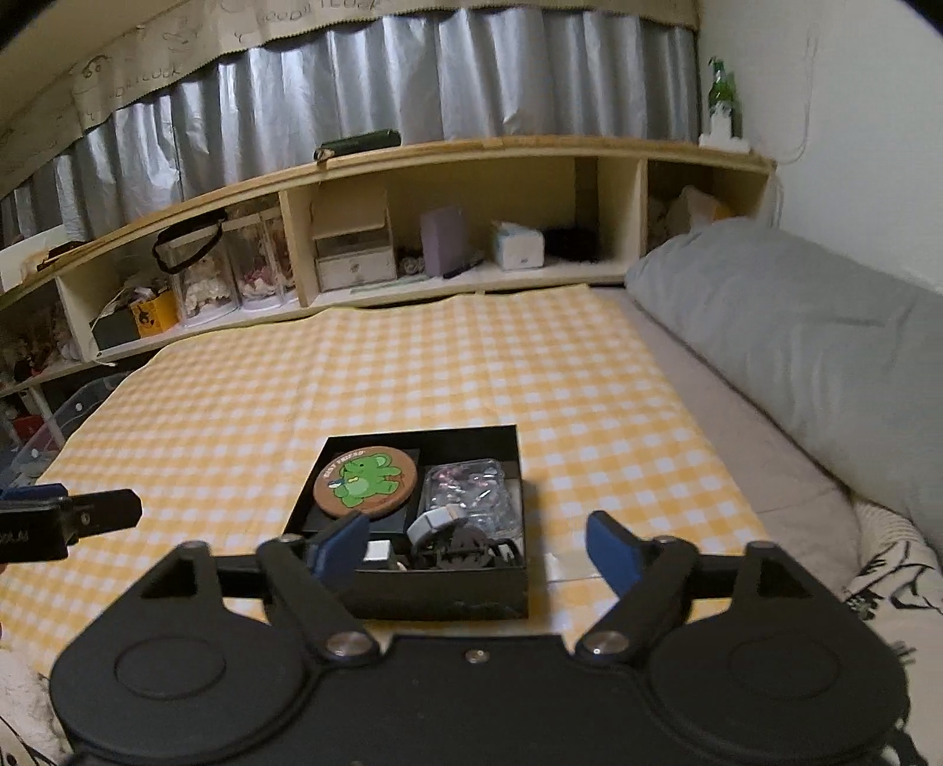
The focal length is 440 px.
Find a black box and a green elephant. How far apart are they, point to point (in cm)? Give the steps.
Black box: at (381, 594), depth ≈ 29.8 cm
Green elephant: at (361, 479), depth ≈ 38.5 cm
Offset in the image plane ≈ 8.0 cm
Depth offset = 38.5 - 29.8 = 8.7 cm
Straight-line distance = √(offset in the image plane² + depth offset²) = √(8.0² + 8.7²) = 11.8 cm
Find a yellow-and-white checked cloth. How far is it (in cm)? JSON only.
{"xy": [217, 432], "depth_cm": 54.6}
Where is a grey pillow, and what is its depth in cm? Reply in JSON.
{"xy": [833, 344], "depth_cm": 39.7}
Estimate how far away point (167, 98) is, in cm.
74.8
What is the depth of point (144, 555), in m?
0.363
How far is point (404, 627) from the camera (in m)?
0.311
